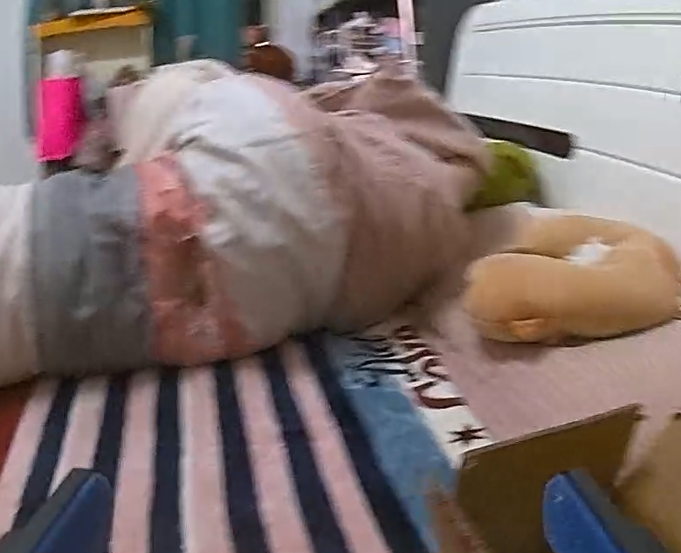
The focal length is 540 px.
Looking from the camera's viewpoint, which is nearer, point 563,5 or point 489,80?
point 563,5

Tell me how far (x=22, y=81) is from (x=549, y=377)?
306.1 cm

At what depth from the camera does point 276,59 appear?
2.508 metres

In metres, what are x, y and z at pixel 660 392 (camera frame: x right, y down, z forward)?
(0.310, 0.106, 0.442)

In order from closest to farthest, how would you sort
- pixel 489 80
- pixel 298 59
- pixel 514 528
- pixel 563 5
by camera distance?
pixel 514 528 < pixel 563 5 < pixel 489 80 < pixel 298 59

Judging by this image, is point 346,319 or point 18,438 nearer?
point 18,438

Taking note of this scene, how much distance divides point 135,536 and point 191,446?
0.457 ft

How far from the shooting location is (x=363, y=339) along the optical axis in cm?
77.5

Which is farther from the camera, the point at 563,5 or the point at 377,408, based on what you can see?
the point at 563,5

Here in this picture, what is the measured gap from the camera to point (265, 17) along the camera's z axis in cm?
278.3

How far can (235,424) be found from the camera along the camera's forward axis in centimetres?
57.4

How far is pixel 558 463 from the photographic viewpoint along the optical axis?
28.5cm

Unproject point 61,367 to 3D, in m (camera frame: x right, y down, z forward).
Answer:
(-0.355, 0.111, 0.610)

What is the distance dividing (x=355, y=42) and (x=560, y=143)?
140.1 cm

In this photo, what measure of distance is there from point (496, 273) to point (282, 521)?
0.372 meters

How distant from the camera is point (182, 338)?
656 mm

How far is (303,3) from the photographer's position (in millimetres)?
2768

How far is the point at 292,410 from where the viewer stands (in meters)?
0.601

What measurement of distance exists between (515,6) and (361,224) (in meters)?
0.903

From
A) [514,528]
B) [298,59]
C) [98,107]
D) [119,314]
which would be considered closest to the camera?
[514,528]

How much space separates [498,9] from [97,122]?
2.045m

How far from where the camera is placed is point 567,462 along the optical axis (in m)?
0.287

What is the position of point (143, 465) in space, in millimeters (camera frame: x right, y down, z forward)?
(-200, 189, 494)
